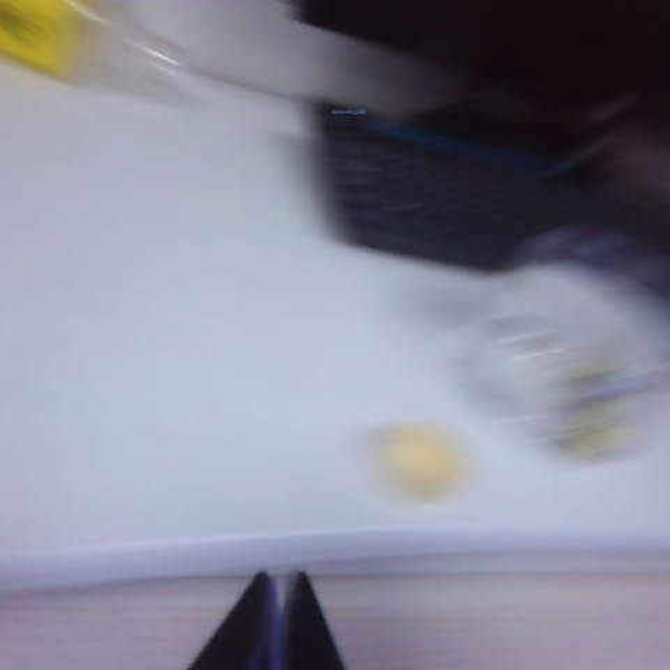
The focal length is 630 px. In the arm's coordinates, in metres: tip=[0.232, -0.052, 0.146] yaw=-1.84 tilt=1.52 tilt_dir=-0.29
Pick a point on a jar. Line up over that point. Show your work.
Jar: pixel (559, 366)
Going straight down, the gripper lands: below the picture
Offset right in the picture ~ 0.161 m
Offset up in the picture ~ 0.235 m
Picture right, in the arm's axes = (cos(yaw), sin(yaw)) = (cos(-1.84), sin(-1.84)) = (-0.266, -0.964)
Picture up, in the arm's axes = (-sin(yaw), cos(yaw)) = (0.964, -0.266)
Move = offset right * picture right + offset up * picture up = 0.161 * (-0.266, -0.964) + 0.235 * (0.964, -0.266) = (0.184, -0.218) m
Target = tip + move = (0.232, -0.052) + (0.184, -0.218) = (0.416, -0.270) m
Distance to move = sqrt(0.184**2 + (-0.218)**2) = 0.285 m
Lined up to begin with (within 0.02 m)? 0.285 >= 0.02, so no
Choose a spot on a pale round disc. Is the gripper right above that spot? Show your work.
Pale round disc: pixel (419, 461)
Going straight down, the gripper lands: below the picture
Offset right in the picture ~ 0.072 m
Offset up in the picture ~ 0.137 m
Picture right, in the arm's axes = (cos(yaw), sin(yaw)) = (cos(-1.84), sin(-1.84)) = (-0.266, -0.964)
Picture up, in the arm's axes = (-sin(yaw), cos(yaw)) = (0.964, -0.266)
Move = offset right * picture right + offset up * picture up = 0.072 * (-0.266, -0.964) + 0.137 * (0.964, -0.266) = (0.113, -0.106) m
Target = tip + move = (0.232, -0.052) + (0.113, -0.106) = (0.345, -0.158) m
Distance to move = sqrt(0.113**2 + (-0.106)**2) = 0.155 m
Lined up (within 0.02 m)? 0.155 >= 0.02, so no
